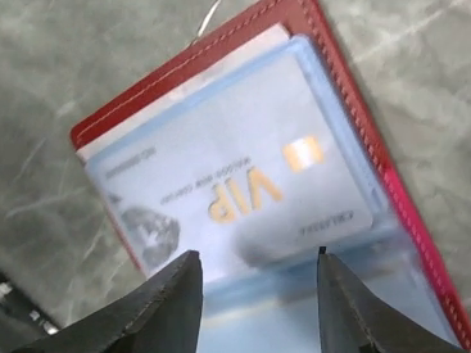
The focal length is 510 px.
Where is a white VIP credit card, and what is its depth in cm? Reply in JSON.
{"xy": [236, 176], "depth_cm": 15.7}
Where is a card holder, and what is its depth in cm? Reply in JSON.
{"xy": [259, 352], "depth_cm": 18.0}
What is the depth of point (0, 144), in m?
0.204
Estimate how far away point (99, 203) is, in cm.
19.5
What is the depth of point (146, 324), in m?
0.092
